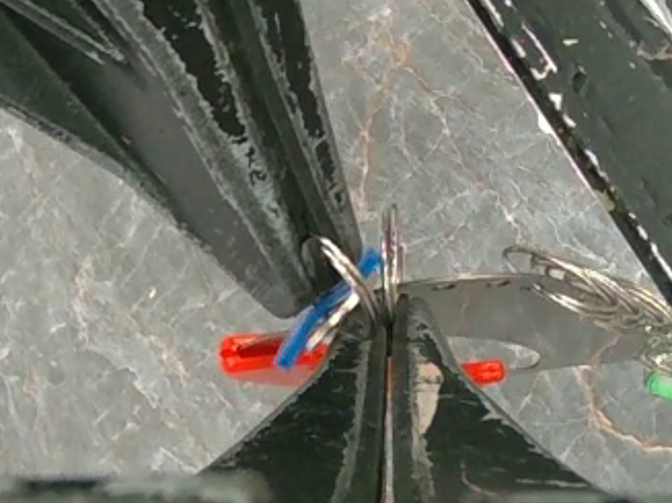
* **pixel column 329, row 181 or pixel column 426, row 191 in front:** pixel column 329, row 181
* **camera-to-pixel column 362, row 40 distance (mm):** 456
* **depth to pixel column 33, row 118 (mm):** 114
* **pixel column 453, row 95 compared to pixel column 588, row 391, nearer:** pixel column 588, row 391
* **camera-to-pixel column 159, row 42 distance (mm):** 86
* **pixel column 329, row 181–pixel column 426, row 191 distance (mm):** 319
